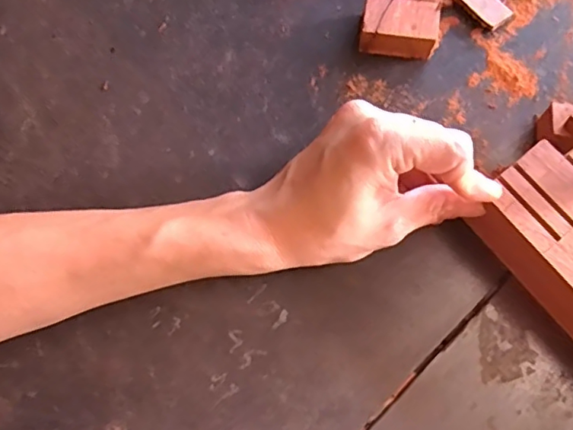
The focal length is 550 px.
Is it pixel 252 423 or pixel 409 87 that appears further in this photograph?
pixel 409 87

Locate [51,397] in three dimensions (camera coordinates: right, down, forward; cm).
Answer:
(-13.8, 10.7, 32.3)

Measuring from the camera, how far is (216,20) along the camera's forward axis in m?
0.383

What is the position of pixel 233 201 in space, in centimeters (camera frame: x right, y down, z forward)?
(-3.0, -0.8, 31.1)

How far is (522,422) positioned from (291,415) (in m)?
0.133

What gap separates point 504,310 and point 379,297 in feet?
0.247

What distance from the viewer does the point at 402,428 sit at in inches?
12.53

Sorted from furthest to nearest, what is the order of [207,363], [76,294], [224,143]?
[224,143], [207,363], [76,294]

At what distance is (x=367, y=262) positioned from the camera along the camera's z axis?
0.342 m

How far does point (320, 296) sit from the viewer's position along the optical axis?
1.108 feet

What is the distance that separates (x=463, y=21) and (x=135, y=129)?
9.38 inches

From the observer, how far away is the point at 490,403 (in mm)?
321

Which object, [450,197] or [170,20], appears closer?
[450,197]

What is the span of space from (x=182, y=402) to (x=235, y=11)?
0.860 feet

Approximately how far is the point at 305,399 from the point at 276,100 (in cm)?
19.2

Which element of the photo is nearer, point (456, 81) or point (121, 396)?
point (121, 396)

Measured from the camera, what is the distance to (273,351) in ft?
1.080

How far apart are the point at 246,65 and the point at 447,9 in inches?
5.78

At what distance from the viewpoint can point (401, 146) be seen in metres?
0.271

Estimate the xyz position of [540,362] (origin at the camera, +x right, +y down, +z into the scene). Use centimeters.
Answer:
(15.1, 8.8, 32.6)

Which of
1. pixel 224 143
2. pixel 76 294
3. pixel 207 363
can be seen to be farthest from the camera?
pixel 224 143

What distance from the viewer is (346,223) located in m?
0.284

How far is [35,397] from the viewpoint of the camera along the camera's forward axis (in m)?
0.322
